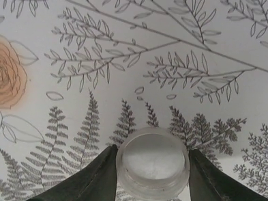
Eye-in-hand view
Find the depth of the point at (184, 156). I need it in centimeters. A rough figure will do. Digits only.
15
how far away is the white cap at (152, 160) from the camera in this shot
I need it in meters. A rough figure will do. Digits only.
0.15
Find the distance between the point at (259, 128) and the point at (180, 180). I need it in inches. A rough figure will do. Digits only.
2
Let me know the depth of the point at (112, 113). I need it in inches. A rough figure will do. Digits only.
6
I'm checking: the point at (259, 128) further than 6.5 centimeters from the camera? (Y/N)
Y
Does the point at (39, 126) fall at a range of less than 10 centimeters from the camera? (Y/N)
N
